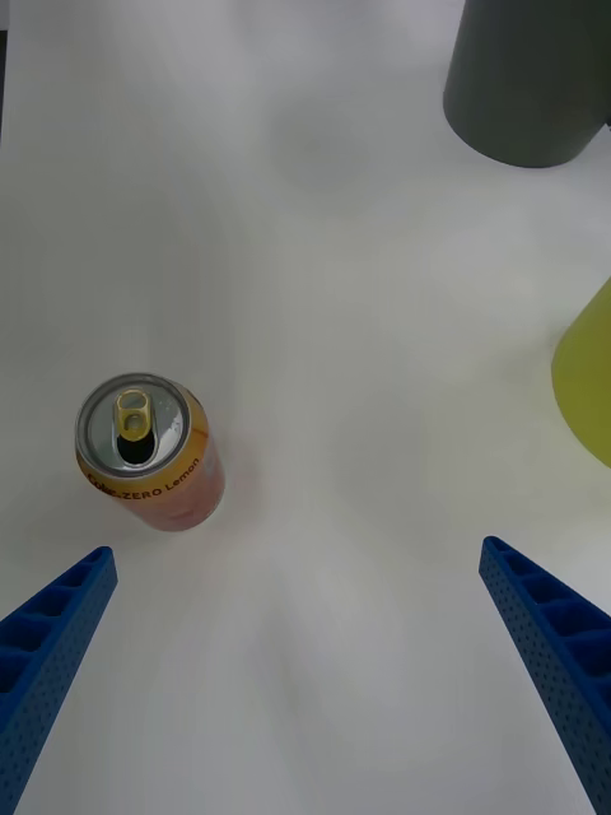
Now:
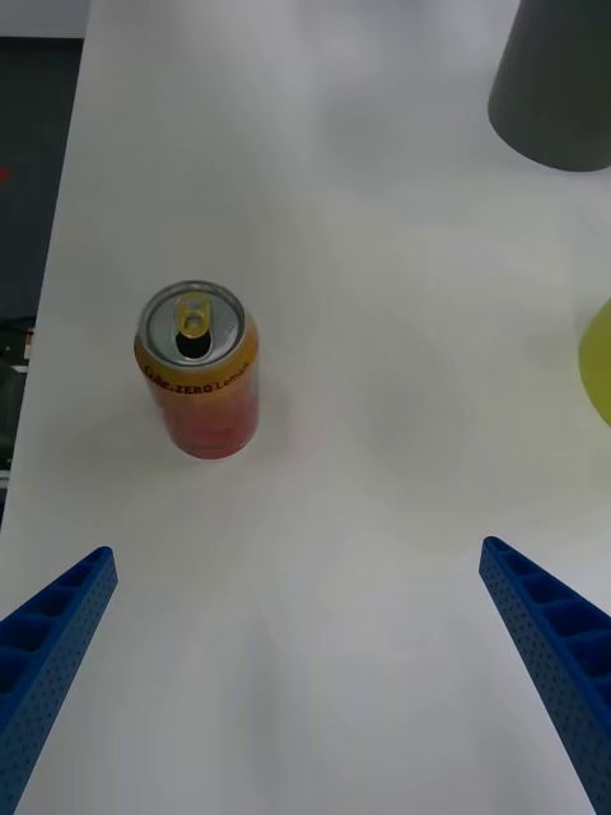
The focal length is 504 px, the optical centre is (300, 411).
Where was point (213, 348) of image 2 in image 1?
[158, 448]
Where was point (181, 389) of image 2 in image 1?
[129, 495]
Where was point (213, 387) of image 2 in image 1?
[162, 490]
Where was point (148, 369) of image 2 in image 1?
[91, 477]
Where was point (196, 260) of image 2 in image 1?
[147, 310]
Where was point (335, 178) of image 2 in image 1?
[287, 201]
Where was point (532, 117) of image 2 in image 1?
[488, 116]
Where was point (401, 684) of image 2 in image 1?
[393, 746]
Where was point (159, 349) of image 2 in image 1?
[100, 458]
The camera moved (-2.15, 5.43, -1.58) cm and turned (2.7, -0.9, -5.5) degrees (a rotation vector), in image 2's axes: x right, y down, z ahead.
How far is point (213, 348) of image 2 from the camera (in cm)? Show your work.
In image 1: (158, 448)
Lens distortion: small
With the camera's turn undone = (158, 448) rotated by (-2.7, 0.9, 5.5) degrees = (162, 458)
Parallax in y = 458 - 348 = 110 px
Pixels from centre = 458 - 411 = 47 px
Depth = (focal length × move down - pixels from centre × move ahead) / parallax = (504 × 5.43 - 47 × (-1.58)) / 110 = (2736.72 - (-74.26)) / 110 = 2810.98 / 110 = 25.6 cm
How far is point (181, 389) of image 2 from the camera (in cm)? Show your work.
In image 1: (129, 495)
Lens distortion: small
With the camera's turn undone = (129, 495) rotated by (-2.7, 0.9, 5.5) degrees = (128, 503)
Parallax in y = 503 - 389 = 114 px
Pixels from centre = 503 - 411 = 92 px
Depth = (focal length × move down - pixels from centre × move ahead) / parallax = (504 × 5.43 - 92 × (-1.58)) / 114 = (2736.72 - (-145.36)) / 114 = 2882.08 / 114 = 25.3 cm
